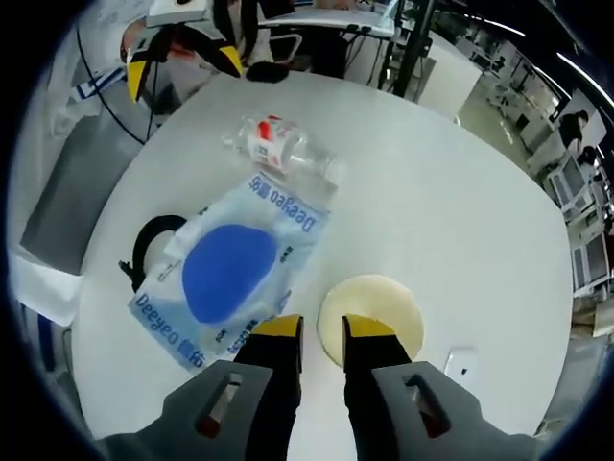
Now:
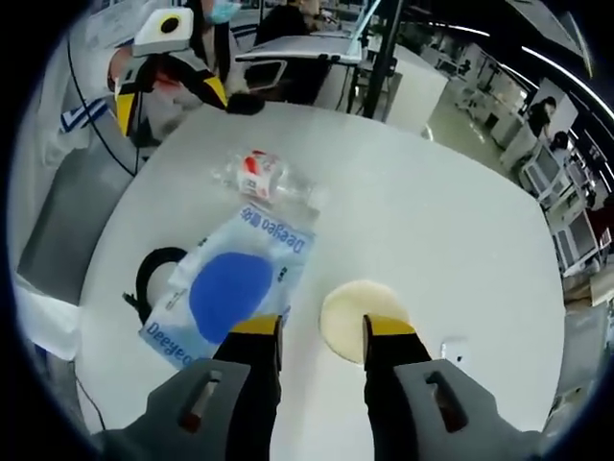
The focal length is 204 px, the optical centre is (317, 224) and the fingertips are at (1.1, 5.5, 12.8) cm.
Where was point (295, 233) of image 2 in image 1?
[306, 210]
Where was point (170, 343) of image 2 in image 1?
[157, 318]
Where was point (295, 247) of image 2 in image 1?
[305, 225]
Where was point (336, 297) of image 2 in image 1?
[344, 289]
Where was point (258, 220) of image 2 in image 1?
[267, 191]
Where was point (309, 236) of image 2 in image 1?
[321, 214]
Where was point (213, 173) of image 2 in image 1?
[224, 138]
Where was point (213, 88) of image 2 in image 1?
[228, 57]
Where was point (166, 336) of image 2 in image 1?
[154, 310]
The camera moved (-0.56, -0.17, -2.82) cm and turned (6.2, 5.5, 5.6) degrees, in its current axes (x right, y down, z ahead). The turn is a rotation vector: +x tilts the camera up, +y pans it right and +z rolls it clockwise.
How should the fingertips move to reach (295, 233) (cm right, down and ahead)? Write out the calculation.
Match in image 1: (306, 210)
Lens distortion: small
Corrected for the turn = (306, 210) rotated by (-6.2, -5.5, -5.6) degrees = (286, 234)
Disparity in x = 286 − 295 = -9 px, too small to triangulate
Estimated depth ≈ 22.9 cm
Right of the camera = (x − centre x) × depth ÷ focal length = (295 − 317) × 22.9 ÷ 204 = -2.5 cm
Down from the camera = (y − centre y) × depth ÷ focal length = (233 − 224) × 22.9 ÷ 204 = 1.0 cm
From the fingertips = (right, down, depth) − fingertips = (-2.5, 1.0, 22.9) − (1.1, 5.5, 12.8) = (-3.6, -4.5, 10.1) cm
Between the fingers? no
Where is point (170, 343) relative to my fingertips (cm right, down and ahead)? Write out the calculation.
Match in image 1: (157, 318)
Lens distortion: noticeable, but triangulation still works here
Corrected for the turn = (157, 318) rotated by (-6.2, -5.5, -5.6) degrees = (123, 375)
Disparity in x = 123 − 170 = -47 px
Pixels from centre = 123 − 317 = -194 px
Depth = (focal length × move right − pixels from centre × move ahead) ÷ disparity = (204 × (-0.56) − (-194) × (-2.82)) ÷ (-47) = (-114.24 − 547.08) ÷ (-47) = -661.32 ÷ (-47) = 14.1 cm
Right of the camera ≈ -15.3 cm
Down from the camera ≈ 12.4 cm
From the fingertips = (right, down, depth) − fingertips = (-15.3, 12.4, 14.1) − (1.1, 5.5, 12.8) = (-16.4, 6.9, 1.3) cm
Between the fingers? no
